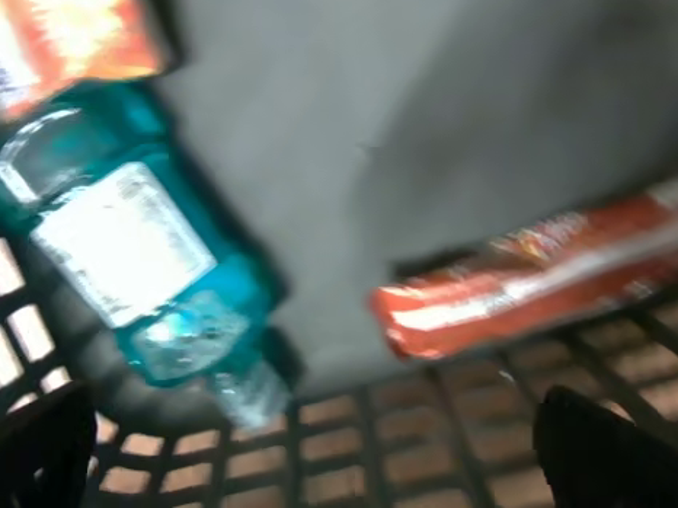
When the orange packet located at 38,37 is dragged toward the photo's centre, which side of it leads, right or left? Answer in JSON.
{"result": "right"}

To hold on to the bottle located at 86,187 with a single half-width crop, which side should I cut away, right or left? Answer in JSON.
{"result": "right"}

